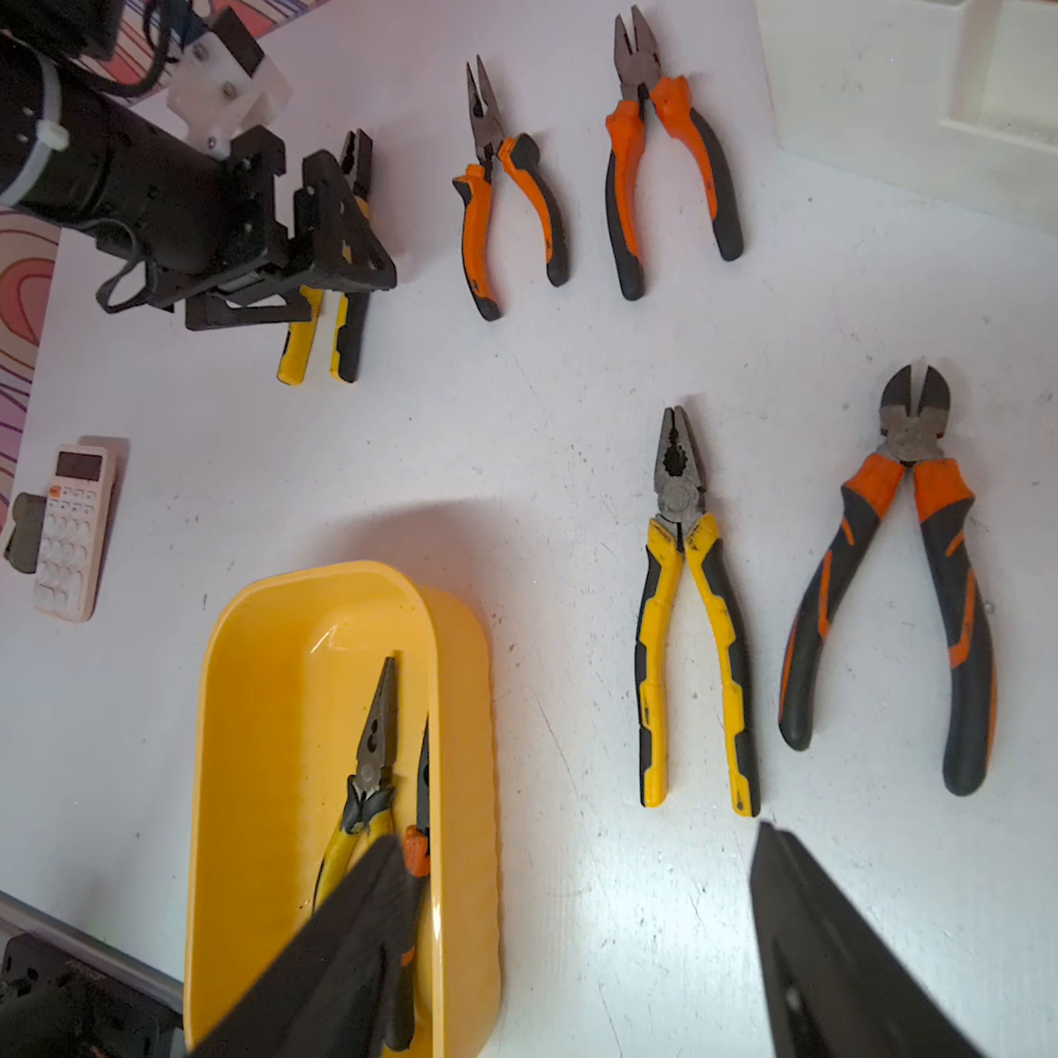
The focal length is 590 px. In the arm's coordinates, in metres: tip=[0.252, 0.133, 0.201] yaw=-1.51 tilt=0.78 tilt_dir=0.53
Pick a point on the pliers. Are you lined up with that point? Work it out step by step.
Pliers: pixel (913, 435)
Going straight down, the gripper lands at: (768, 742)
Error right in the image ~ 0.067 m
Error up in the image ~ 0.119 m
Image right, in the arm's axes = (cos(yaw), sin(yaw)) = (cos(-1.51), sin(-1.51)) = (0.061, -0.998)
Image up, in the arm's axes = (-sin(yaw), cos(yaw)) = (0.998, 0.061)
Move = error right * image right + error up * image up = 0.067 * (0.061, -0.998) + 0.119 * (0.998, 0.061) = (0.123, -0.060) m
Target = tip + move = (0.252, 0.133) + (0.123, -0.060) = (0.375, 0.073) m
Length of the move = sqrt(0.123**2 + (-0.060)**2) = 0.137 m
Lined up (within 0.02 m)? 0.137 >= 0.02, so no
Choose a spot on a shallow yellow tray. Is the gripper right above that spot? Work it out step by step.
Shallow yellow tray: pixel (309, 633)
Going straight down, the gripper lands at: (768, 742)
Error right in the image ~ -0.279 m
Error up in the image ~ 0.047 m
Image right, in the arm's axes = (cos(yaw), sin(yaw)) = (cos(-1.51), sin(-1.51)) = (0.061, -0.998)
Image up, in the arm's axes = (-sin(yaw), cos(yaw)) = (0.998, 0.061)
Move = error right * image right + error up * image up = -0.279 * (0.061, -0.998) + 0.047 * (0.998, 0.061) = (0.030, 0.281) m
Target = tip + move = (0.252, 0.133) + (0.030, 0.281) = (0.282, 0.414) m
Length of the move = sqrt(0.030**2 + 0.281**2) = 0.283 m
Lined up (within 0.02 m)? 0.283 >= 0.02, so no
